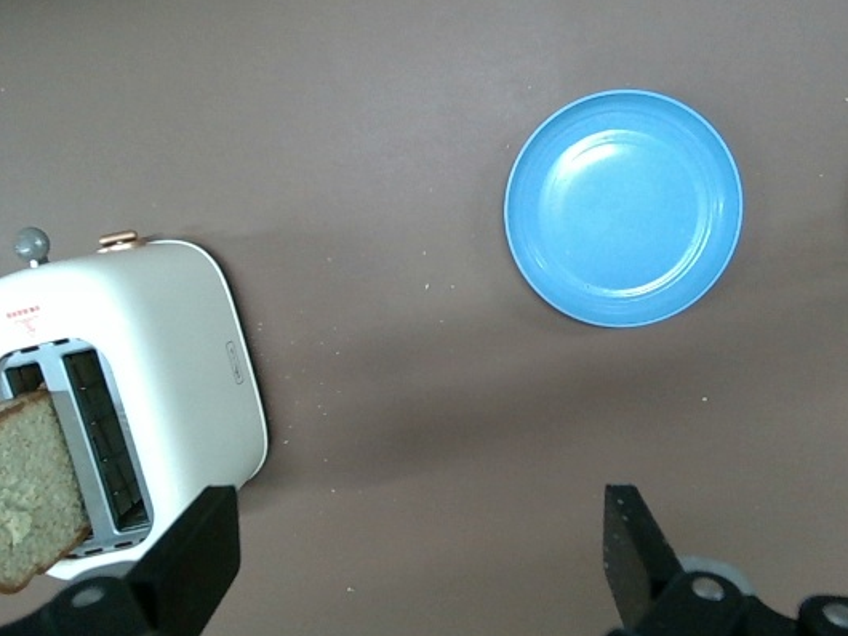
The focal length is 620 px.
[request] Say the blue plate at (623,207) is blown leftward. Does it drift toward the edge or the middle of the image? Format: JSON
[reply] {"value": "the middle"}
[request] Which side edge of the frame is the toaster farthest from: left or right? Format: JSON
[reply] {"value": "right"}
